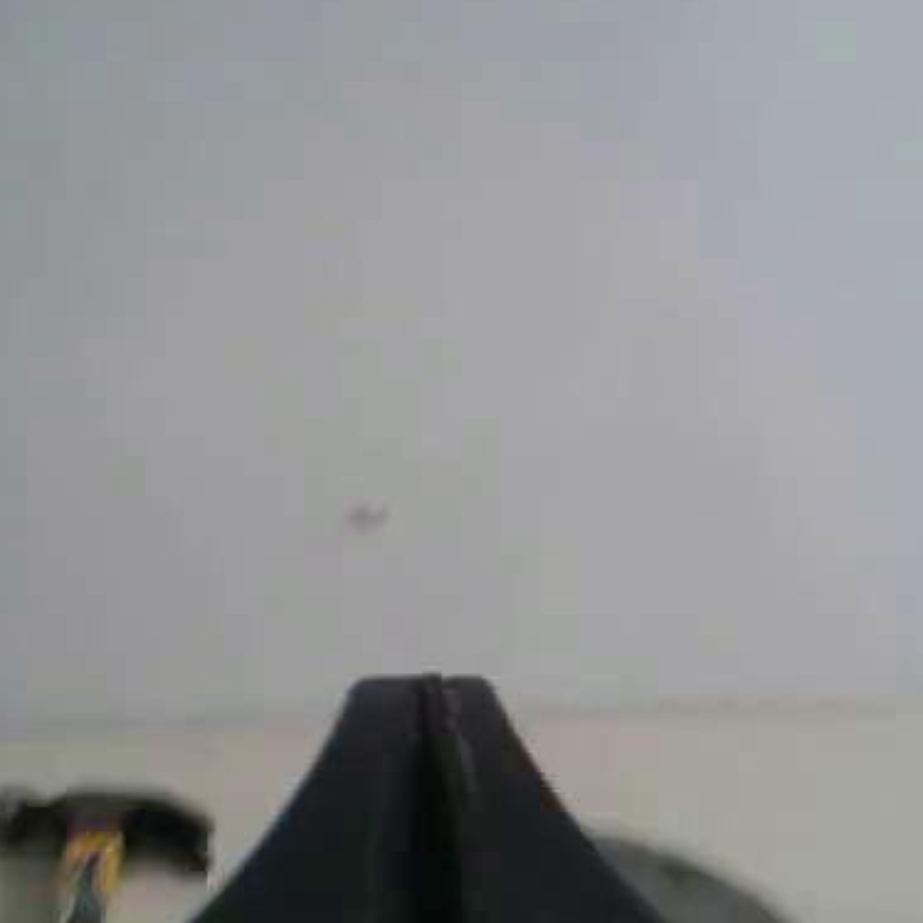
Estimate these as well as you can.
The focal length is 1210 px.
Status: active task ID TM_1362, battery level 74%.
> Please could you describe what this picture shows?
A blurry view shows closed black gripper fingers in front of a plain grey background, with a black-headed, hammer-like object with a yellow-orange handle at the lower left and part of a dark rounded object at the lower right.
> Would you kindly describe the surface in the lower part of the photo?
It is a plain, pale beige surface.
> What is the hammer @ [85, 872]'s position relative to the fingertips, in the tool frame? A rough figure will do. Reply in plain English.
The hammer @ [85, 872] is 14 cm to the left, 27 cm down and 31 cm forward.
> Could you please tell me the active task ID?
The active task ID is TM_1362.
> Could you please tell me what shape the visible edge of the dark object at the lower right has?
Curved, like an arc
